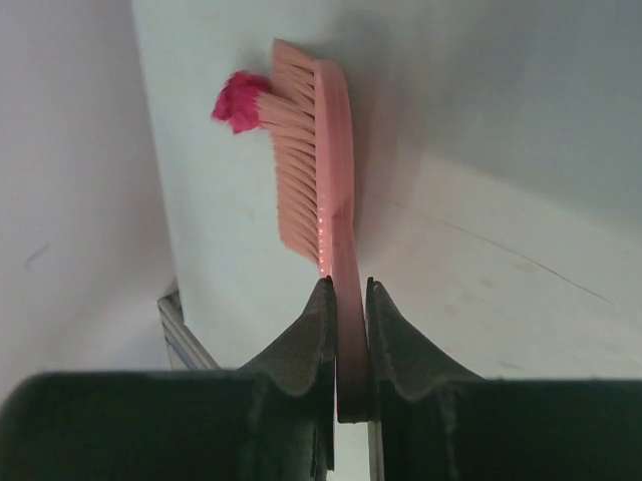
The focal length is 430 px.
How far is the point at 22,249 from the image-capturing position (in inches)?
18.72

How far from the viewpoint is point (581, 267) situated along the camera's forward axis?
0.450 feet

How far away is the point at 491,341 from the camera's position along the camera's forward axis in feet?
0.584

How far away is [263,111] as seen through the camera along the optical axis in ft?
0.751

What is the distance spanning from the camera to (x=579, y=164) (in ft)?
0.419

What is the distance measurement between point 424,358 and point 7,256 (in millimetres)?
515

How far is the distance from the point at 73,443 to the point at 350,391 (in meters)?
0.074

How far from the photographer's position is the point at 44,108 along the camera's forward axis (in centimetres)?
42.6

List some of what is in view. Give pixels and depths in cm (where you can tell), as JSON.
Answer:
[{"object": "pink brush", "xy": [317, 170]}, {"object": "pink-red scrap", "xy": [241, 103], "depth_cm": 24.4}]

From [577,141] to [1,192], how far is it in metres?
0.494

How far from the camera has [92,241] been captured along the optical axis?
1.701 ft

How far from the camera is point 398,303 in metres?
0.218

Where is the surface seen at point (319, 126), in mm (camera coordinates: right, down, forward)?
(0, -44, 170)

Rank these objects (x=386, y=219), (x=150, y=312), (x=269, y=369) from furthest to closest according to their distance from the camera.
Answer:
1. (x=150, y=312)
2. (x=386, y=219)
3. (x=269, y=369)

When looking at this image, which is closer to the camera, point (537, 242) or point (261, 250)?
point (537, 242)

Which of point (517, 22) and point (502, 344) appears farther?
point (502, 344)

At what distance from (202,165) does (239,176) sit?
0.197 ft

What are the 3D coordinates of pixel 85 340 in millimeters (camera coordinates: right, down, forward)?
(-299, 128, 578)
